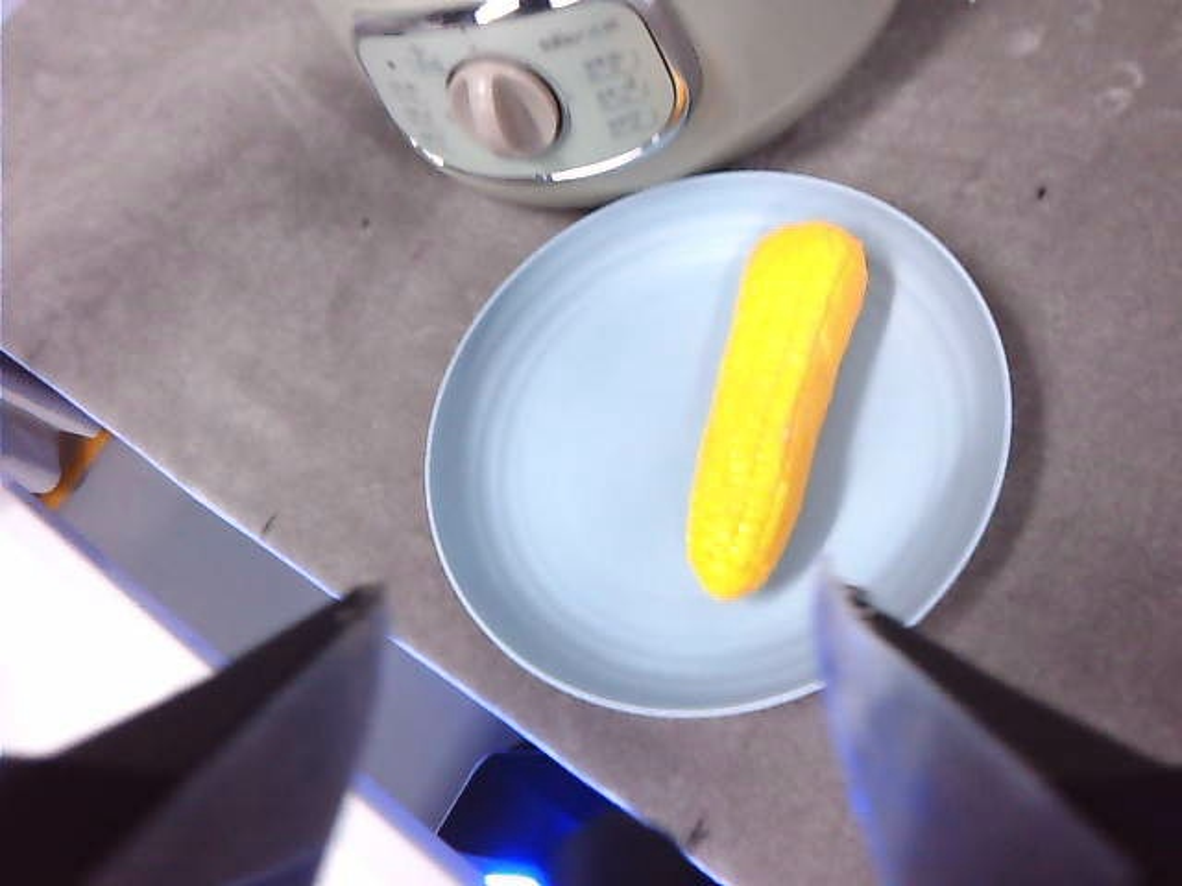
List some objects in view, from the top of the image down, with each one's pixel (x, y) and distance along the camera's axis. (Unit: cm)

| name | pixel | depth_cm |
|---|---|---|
| beige rice cooker | [549, 102] | 28.2 |
| yellow corn cob | [800, 299] | 26.8 |
| light blue plate | [567, 419] | 32.3 |

